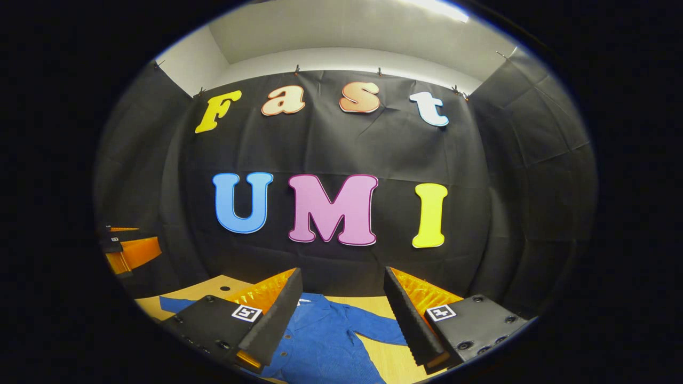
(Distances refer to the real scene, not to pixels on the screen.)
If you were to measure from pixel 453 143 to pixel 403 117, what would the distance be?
1.023 ft

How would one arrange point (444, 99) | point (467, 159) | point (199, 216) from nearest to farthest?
1. point (199, 216)
2. point (467, 159)
3. point (444, 99)

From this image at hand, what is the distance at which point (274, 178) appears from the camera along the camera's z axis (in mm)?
659

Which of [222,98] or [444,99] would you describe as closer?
[222,98]

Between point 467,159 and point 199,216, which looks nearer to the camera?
point 199,216

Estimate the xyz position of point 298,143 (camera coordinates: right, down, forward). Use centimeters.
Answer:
(-18.9, -25.6, 68.3)

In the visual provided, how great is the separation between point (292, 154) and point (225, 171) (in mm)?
335

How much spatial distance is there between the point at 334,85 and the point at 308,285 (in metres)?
1.162

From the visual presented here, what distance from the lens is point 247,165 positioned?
0.659 metres

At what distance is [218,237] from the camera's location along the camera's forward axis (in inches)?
24.91

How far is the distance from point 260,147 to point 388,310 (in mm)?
968

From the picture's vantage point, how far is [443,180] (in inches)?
26.80

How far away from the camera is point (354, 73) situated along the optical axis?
2.616ft

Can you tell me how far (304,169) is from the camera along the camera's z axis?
664mm

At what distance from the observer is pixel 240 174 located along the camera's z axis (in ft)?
2.137

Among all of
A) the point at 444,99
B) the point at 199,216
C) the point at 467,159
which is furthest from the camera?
the point at 444,99

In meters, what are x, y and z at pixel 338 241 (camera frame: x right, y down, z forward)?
(-0.019, 0.199, 0.639)

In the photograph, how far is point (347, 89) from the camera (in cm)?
76.3

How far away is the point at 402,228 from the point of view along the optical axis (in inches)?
25.23

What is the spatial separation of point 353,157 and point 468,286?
0.989 m

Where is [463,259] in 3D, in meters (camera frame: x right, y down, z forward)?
(0.595, 0.351, 0.628)

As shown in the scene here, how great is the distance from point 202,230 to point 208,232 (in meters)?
0.047
